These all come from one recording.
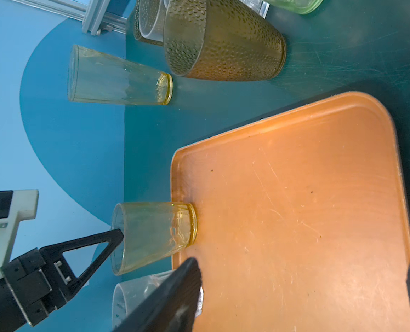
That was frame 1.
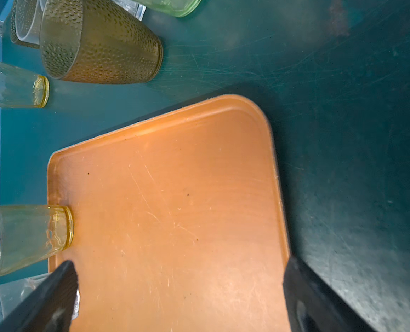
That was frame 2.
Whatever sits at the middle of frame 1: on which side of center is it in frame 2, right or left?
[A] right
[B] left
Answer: B
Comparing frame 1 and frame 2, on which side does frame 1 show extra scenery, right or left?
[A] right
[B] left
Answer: B
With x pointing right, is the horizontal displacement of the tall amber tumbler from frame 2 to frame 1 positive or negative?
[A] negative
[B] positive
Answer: B
